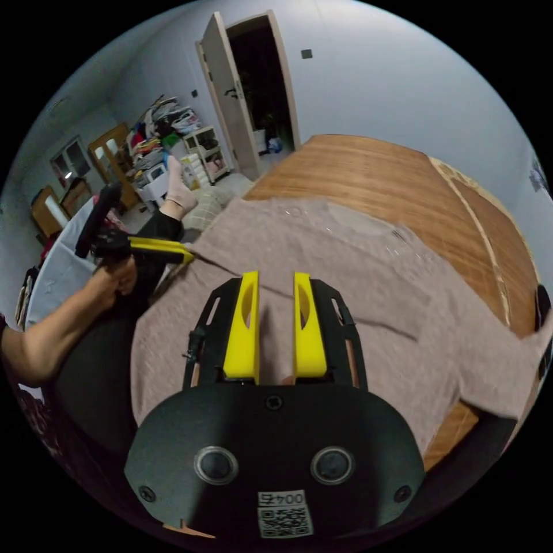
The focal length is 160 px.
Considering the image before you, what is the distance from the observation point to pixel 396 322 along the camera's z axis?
0.173 meters

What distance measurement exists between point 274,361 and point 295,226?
9.14 inches

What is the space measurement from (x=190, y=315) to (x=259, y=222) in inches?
8.39

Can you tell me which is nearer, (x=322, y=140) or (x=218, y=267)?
(x=218, y=267)

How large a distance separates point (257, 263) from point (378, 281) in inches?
7.48

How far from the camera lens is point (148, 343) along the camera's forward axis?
0.212m

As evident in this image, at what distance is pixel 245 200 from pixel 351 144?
75.5 cm

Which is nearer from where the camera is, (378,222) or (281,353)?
(281,353)

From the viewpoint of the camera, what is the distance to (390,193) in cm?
33.2

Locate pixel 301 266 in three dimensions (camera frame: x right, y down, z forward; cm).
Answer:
(4.2, -2.1, 24.3)

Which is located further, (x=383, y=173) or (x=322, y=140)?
(x=322, y=140)

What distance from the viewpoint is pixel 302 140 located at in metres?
1.248

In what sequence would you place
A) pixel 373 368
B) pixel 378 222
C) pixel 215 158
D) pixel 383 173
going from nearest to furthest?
pixel 373 368 → pixel 378 222 → pixel 383 173 → pixel 215 158

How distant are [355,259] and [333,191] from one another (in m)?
0.227

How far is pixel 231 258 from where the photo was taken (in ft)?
0.893

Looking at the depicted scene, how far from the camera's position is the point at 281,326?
203 millimetres

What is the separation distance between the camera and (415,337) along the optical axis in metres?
0.156

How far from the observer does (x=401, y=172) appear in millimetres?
403

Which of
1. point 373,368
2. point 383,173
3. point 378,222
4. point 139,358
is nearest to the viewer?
point 373,368

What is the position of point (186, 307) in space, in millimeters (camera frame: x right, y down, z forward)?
(-145, 46, 240)

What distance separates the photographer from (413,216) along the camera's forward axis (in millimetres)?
275

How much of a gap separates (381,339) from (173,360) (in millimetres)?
291

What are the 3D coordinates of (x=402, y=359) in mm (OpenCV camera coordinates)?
(161, 99, 149)
